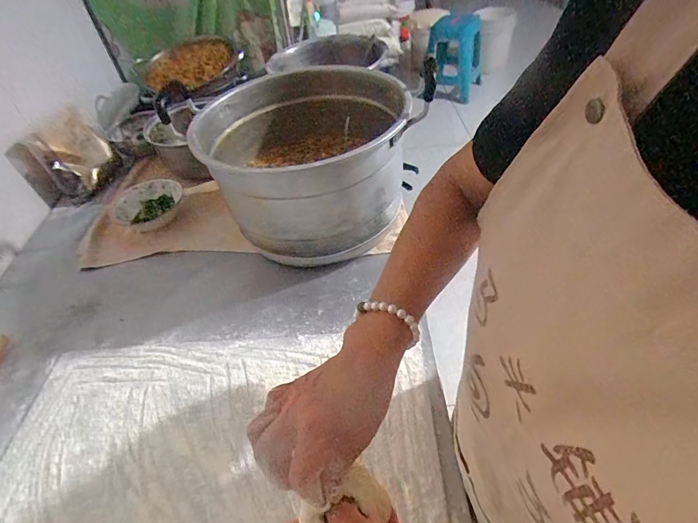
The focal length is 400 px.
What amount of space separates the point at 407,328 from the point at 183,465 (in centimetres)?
35.6

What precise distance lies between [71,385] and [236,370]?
0.243m

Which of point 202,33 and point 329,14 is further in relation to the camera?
point 329,14

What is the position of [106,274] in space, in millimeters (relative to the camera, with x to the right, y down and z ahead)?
(-454, 24, 753)

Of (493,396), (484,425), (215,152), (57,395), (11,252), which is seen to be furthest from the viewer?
(11,252)

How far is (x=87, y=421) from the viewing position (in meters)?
0.541

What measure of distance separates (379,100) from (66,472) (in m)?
0.763

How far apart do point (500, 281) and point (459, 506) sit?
311mm

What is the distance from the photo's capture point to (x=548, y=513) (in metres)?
0.238

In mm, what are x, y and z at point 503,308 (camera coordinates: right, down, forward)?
(95, 29, 248)

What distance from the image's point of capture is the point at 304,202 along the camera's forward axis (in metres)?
0.579

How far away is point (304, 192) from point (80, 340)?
0.440 m

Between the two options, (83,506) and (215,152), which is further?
(215,152)

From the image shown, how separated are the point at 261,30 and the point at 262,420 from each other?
1174 millimetres

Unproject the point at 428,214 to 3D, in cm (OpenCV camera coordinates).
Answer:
(7.6, -4.5, 38.3)

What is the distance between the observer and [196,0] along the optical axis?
3.354 ft

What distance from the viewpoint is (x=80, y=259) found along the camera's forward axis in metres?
0.770

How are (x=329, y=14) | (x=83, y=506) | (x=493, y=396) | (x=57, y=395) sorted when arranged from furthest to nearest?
(x=329, y=14), (x=57, y=395), (x=83, y=506), (x=493, y=396)

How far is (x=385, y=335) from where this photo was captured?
31.8cm

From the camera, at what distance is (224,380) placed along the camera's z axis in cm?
56.2

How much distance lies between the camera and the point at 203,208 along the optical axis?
805 mm

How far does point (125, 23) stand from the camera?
120.0 cm

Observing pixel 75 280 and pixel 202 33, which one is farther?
pixel 202 33
